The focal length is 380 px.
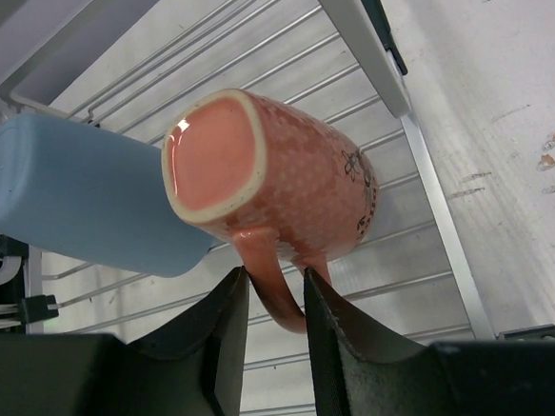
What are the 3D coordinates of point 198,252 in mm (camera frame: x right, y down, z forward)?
(-47, 27, 223)

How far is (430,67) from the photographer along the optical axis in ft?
0.748

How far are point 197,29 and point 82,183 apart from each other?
0.758 feet

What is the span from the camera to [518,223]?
0.192m

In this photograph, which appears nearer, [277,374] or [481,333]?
[481,333]

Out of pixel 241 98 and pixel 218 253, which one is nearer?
pixel 241 98

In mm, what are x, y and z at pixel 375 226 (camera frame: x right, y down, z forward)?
(60, 11, 229)

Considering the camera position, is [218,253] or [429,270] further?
[218,253]

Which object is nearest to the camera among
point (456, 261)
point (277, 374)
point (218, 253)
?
point (456, 261)

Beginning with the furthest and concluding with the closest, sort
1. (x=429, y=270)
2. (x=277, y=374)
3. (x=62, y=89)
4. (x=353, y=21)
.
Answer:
1. (x=62, y=89)
2. (x=277, y=374)
3. (x=429, y=270)
4. (x=353, y=21)

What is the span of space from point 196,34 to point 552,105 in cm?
28.0

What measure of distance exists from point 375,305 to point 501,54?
15.9cm

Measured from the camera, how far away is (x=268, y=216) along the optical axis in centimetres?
11.8

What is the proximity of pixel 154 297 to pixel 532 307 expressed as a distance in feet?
0.869

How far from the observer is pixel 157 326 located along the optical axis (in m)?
0.304

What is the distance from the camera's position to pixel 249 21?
0.309m

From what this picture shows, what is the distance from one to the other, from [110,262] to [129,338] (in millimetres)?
152

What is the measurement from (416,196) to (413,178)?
11mm

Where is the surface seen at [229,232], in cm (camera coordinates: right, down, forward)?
(-1.6, 0.8, 12.3)

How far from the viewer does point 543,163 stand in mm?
191

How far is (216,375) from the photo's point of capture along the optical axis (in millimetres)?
74

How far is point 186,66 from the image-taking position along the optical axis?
338mm

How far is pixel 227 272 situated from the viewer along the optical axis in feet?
0.916
